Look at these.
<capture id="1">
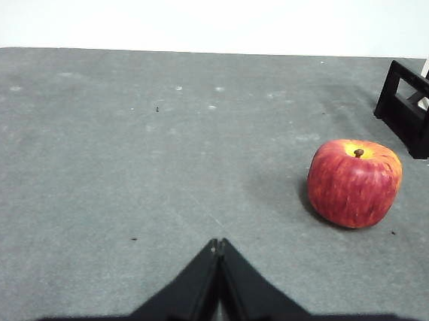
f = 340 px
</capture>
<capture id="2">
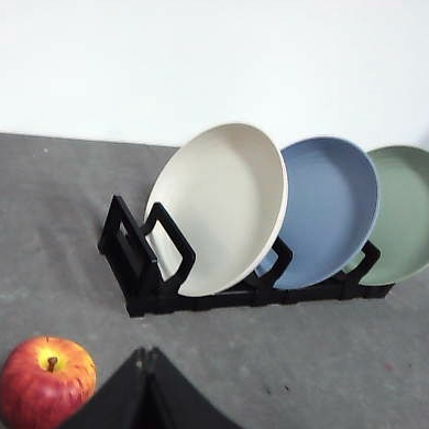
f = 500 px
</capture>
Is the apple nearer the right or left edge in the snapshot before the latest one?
Right.
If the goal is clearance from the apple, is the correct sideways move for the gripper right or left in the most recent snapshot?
Right.
